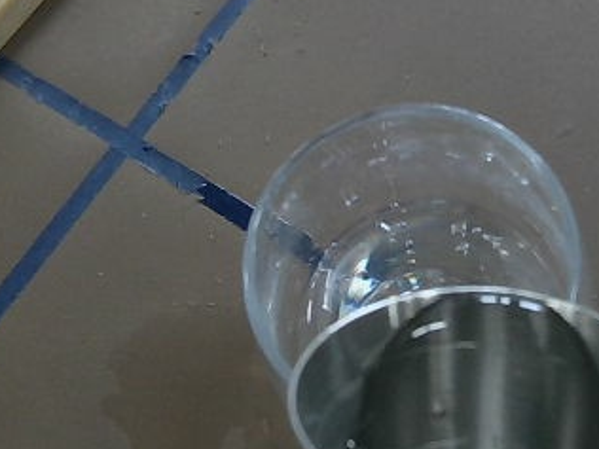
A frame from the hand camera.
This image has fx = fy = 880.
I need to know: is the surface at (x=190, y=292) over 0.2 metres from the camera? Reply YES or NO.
YES.
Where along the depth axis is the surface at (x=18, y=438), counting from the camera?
37.6 centimetres.
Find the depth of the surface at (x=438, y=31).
39.5 centimetres.
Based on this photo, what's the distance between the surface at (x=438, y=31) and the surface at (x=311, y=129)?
7.4 centimetres.
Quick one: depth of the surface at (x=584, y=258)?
35.1 centimetres.
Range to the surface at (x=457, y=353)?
21.6 centimetres.
